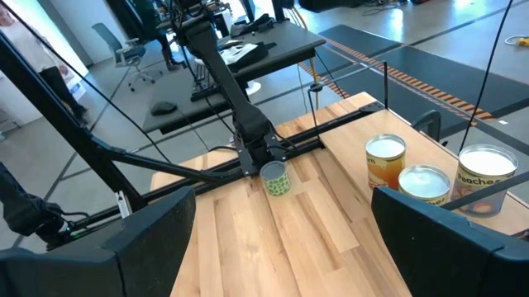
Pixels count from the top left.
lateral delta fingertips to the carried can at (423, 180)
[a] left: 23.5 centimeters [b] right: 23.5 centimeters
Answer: [b] right: 23.5 centimeters
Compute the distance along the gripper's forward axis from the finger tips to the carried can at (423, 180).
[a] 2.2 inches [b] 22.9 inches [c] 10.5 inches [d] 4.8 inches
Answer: [c] 10.5 inches
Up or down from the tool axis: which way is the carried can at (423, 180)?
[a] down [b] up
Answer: [a] down
